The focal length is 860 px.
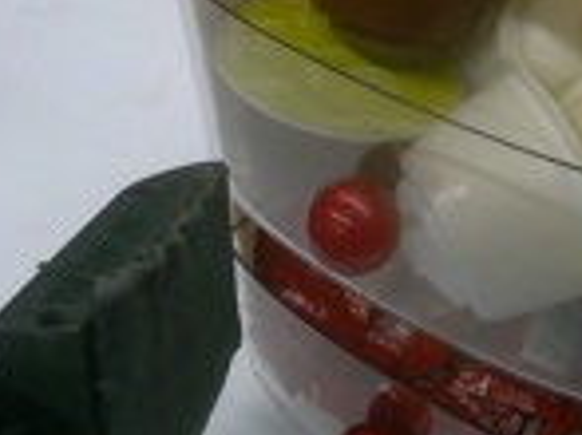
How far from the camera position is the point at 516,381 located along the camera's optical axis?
171 mm

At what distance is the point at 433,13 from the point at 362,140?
0.093 ft

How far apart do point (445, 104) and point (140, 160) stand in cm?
23.0

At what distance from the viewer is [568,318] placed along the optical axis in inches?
6.28

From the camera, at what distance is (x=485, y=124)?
15.6cm

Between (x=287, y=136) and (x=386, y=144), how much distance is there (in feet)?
0.067

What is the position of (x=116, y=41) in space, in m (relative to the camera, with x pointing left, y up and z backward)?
(0.084, 0.088, -0.440)

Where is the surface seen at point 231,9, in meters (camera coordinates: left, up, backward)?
(0.012, 0.043, -0.178)

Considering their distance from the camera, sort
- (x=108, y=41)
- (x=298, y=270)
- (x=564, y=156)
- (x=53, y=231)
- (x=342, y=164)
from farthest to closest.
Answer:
(x=108, y=41), (x=53, y=231), (x=298, y=270), (x=342, y=164), (x=564, y=156)

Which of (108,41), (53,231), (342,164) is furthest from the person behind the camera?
(108,41)

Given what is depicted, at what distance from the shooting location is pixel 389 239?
150mm

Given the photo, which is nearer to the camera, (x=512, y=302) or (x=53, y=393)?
(x=53, y=393)

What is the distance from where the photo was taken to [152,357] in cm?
7.9

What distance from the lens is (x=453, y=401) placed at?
18.9 centimetres

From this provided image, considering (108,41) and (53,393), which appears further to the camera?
(108,41)

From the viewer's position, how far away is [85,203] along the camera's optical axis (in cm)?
36.0

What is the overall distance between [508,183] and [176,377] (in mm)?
84

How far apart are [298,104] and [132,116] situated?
9.52 inches

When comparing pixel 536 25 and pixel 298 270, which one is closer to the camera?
pixel 536 25

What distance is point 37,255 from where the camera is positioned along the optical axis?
0.343 m

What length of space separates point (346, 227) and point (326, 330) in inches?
2.37

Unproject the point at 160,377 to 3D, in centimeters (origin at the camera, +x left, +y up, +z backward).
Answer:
(1.1, -1.4, -8.0)

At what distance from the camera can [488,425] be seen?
18.8cm
